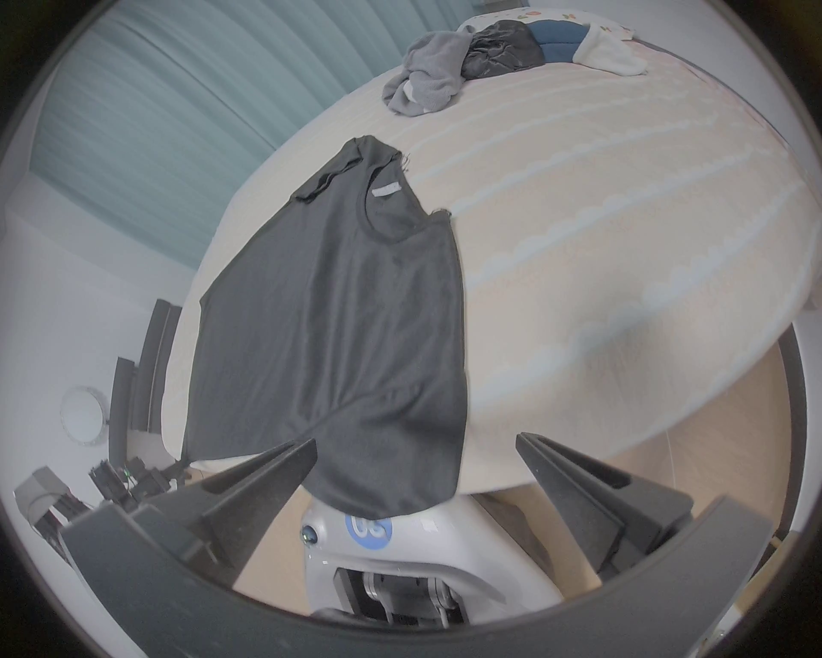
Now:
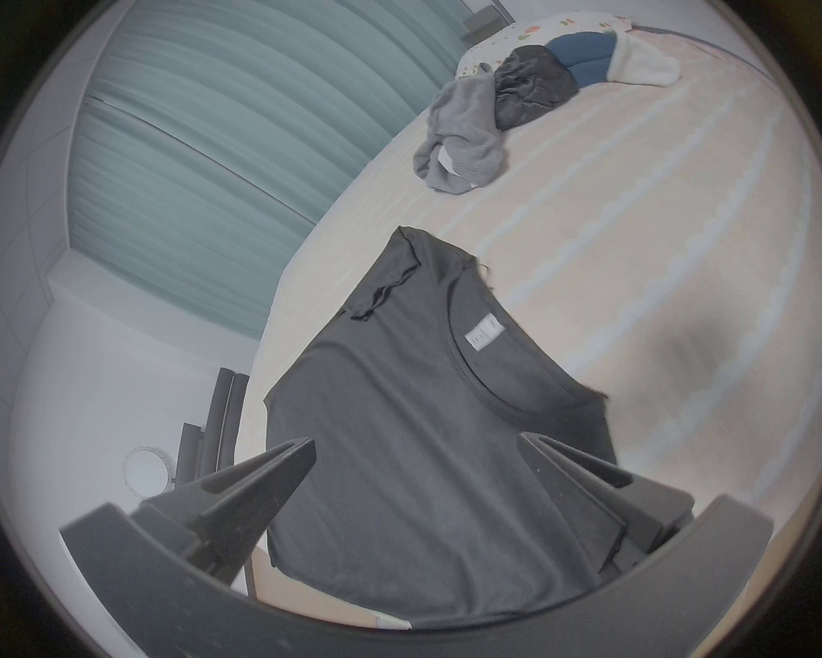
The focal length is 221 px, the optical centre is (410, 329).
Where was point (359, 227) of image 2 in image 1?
[320, 143]
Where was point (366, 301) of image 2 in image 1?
[312, 186]
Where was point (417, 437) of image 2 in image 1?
[331, 272]
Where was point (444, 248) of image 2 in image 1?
[382, 147]
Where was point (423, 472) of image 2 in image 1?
[330, 297]
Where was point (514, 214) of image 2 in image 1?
[447, 128]
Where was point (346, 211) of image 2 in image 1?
[312, 133]
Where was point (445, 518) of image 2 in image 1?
[342, 330]
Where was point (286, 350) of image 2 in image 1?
[228, 252]
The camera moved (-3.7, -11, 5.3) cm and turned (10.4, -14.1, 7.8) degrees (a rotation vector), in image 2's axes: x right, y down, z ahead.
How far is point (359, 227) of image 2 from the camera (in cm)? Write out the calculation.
In image 1: (320, 143)
Lens distortion: too large to triangulate
Depth by eye ≈ 54.4 cm
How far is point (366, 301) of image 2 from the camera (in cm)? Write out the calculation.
In image 1: (312, 186)
Lens distortion: too large to triangulate
Depth by eye ≈ 32.7 cm
